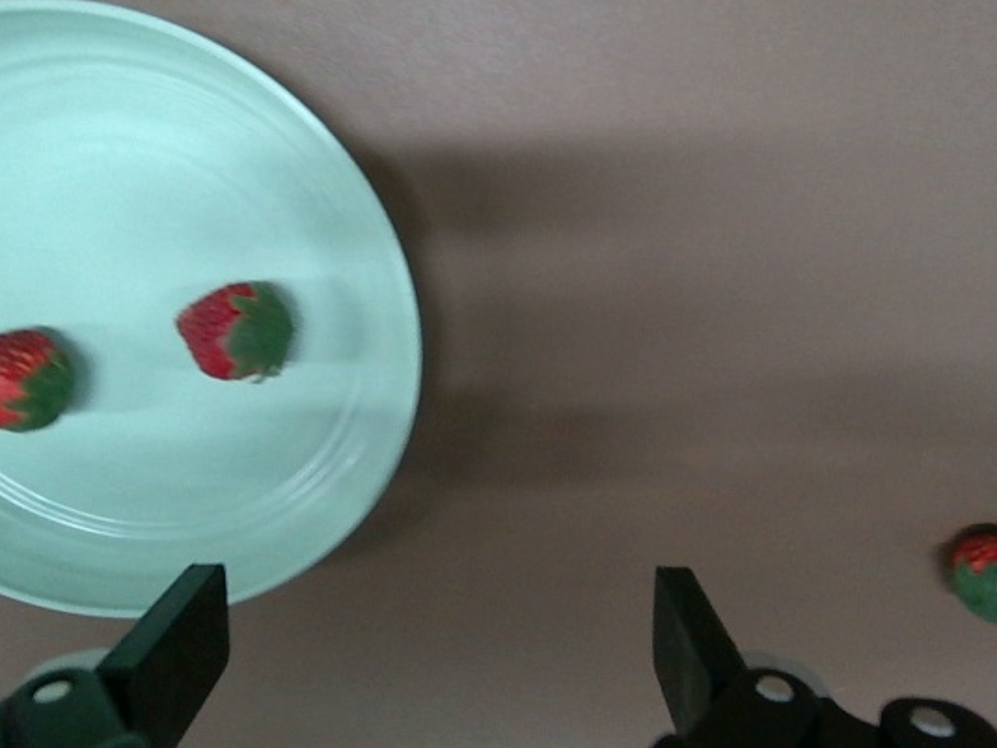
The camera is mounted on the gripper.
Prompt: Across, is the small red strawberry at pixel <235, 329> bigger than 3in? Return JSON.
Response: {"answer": false}

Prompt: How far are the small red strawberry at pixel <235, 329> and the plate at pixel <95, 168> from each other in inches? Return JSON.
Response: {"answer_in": 2.7}

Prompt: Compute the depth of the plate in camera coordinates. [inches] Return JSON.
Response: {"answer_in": 8.9}

